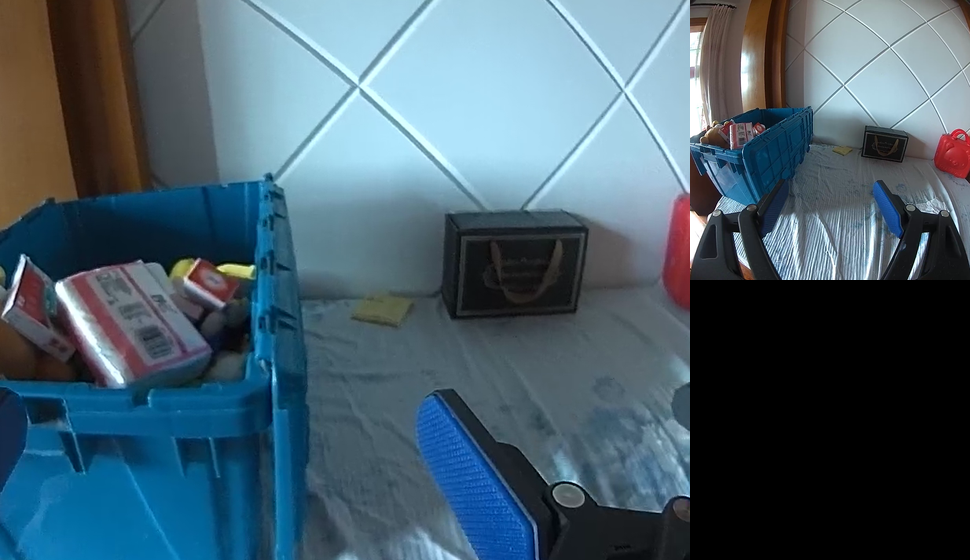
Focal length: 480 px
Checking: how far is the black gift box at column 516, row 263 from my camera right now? 90.1 centimeters
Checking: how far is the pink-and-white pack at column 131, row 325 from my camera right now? 35.4 centimeters
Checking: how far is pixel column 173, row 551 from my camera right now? 37.0 centimeters
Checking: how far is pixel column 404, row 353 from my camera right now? 85.0 centimeters
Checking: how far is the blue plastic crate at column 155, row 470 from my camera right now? 30.9 centimeters
